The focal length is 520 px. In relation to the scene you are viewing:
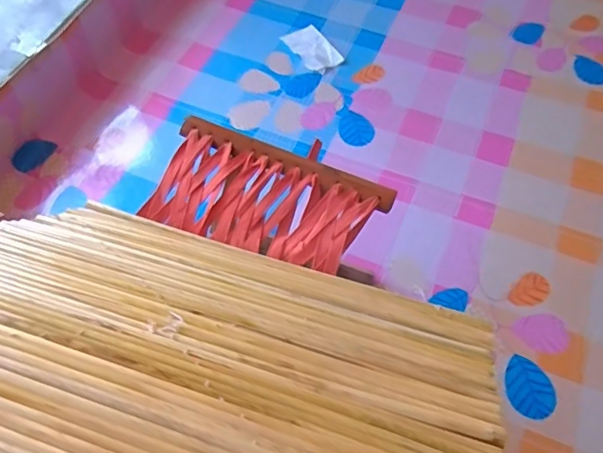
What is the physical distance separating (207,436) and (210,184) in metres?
0.409

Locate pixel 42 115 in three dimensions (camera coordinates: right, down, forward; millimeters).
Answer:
(-465, -199, 938)

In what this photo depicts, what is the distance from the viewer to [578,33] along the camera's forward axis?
3.610 ft

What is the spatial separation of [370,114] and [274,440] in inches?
32.36

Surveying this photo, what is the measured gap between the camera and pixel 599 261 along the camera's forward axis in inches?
33.62

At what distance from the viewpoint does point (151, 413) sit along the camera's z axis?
0.278 meters

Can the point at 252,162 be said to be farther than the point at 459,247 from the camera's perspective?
No

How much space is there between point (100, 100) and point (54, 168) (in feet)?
0.537

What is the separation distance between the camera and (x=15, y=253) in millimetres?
442

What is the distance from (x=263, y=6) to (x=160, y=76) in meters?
0.279

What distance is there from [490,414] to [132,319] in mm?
256

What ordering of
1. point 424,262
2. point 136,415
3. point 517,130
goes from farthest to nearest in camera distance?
point 517,130, point 424,262, point 136,415

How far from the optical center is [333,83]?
3.445ft

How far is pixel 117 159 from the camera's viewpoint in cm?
98.1

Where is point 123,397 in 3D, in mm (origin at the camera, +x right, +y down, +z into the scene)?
(-98, 94, 287)

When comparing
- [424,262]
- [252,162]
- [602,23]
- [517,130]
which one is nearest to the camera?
[252,162]

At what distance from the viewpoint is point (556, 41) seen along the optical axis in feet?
3.596

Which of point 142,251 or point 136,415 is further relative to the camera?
point 142,251

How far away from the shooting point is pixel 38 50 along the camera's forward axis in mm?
902

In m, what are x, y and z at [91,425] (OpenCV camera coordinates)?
(-0.105, 0.099, 0.260)

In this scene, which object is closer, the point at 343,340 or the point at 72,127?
the point at 343,340

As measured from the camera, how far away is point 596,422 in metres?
0.720

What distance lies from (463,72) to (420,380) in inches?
32.78
